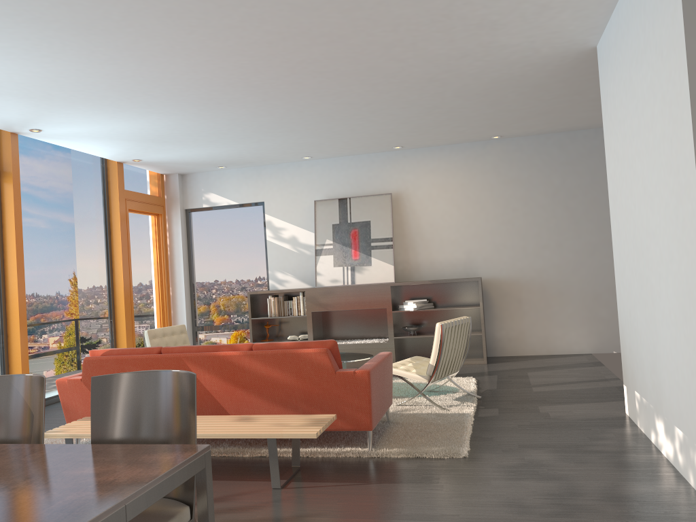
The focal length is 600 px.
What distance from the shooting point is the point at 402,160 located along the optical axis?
9099mm

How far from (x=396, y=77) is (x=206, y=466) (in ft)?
14.2

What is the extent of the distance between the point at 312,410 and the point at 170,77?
123 inches

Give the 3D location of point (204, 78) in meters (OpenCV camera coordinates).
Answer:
(-1.28, -1.58, 5.37)

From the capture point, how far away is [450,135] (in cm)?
833

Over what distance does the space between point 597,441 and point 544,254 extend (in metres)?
4.57

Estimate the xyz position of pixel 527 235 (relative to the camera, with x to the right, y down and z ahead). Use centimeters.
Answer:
(258, -29, 866)

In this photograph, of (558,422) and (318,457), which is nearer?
(318,457)

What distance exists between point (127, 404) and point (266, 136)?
5.61m

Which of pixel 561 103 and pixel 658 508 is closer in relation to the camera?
pixel 658 508

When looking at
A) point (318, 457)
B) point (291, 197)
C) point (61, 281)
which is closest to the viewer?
point (318, 457)

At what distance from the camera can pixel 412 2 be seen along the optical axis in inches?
162

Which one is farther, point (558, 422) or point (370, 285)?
point (370, 285)

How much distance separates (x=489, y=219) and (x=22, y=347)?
246 inches

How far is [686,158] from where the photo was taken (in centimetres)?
310

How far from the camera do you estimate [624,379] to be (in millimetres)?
5039

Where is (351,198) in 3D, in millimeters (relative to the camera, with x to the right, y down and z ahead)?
(57, -862, 9131)

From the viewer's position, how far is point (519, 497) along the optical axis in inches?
134

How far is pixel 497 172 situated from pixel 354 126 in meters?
2.51

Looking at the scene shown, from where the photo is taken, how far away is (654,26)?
11.4 feet

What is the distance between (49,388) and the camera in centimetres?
728

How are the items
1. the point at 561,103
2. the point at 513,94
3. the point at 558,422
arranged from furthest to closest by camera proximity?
the point at 561,103, the point at 513,94, the point at 558,422

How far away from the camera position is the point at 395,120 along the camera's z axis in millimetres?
7305
